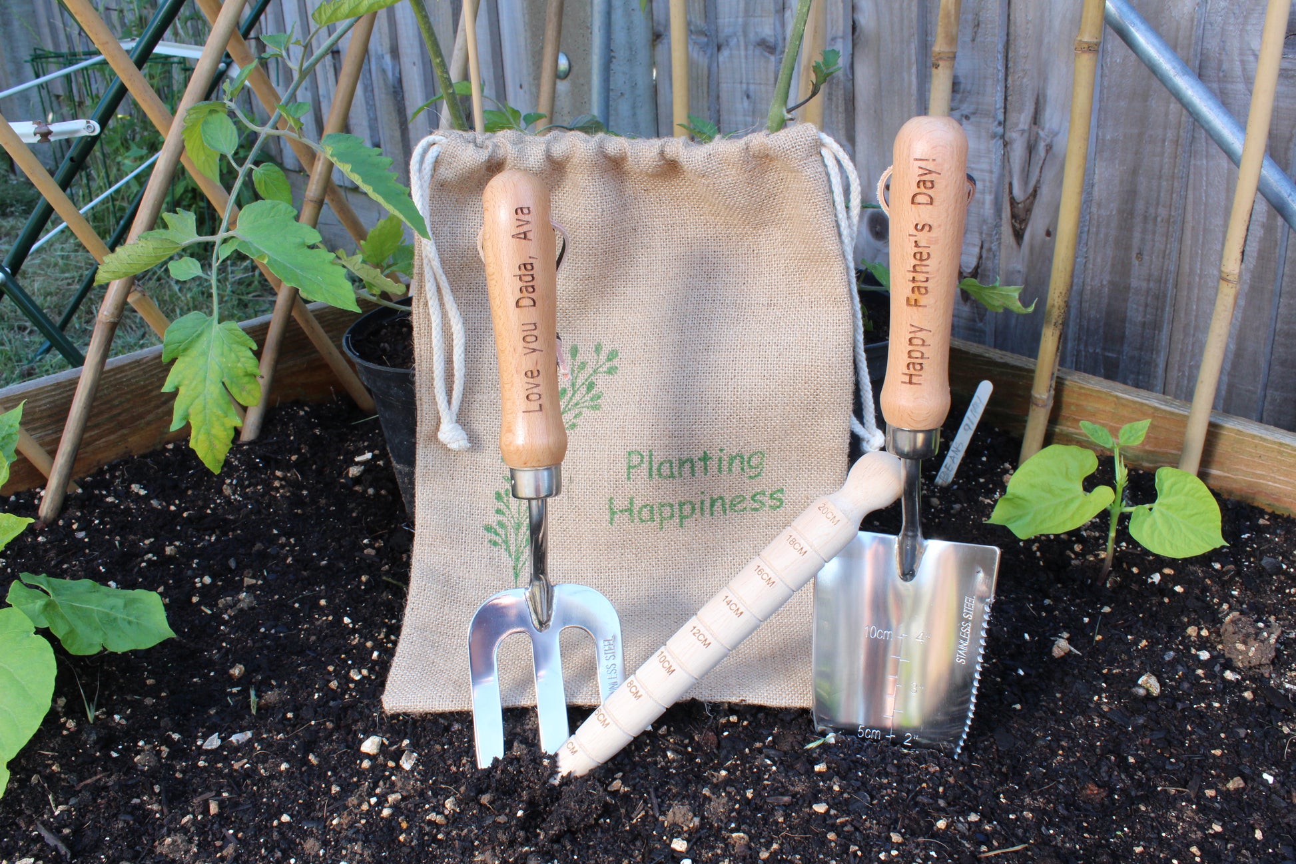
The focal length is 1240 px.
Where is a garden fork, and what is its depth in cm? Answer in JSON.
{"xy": [530, 471], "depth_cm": 53.5}
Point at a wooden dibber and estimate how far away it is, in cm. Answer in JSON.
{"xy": [732, 614], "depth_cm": 54.4}
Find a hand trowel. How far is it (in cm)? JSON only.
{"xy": [908, 579], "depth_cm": 58.3}
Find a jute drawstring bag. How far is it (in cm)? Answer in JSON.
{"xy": [638, 396], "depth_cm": 63.8}
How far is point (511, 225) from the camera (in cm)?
51.6
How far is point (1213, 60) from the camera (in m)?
0.720
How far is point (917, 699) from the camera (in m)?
0.587
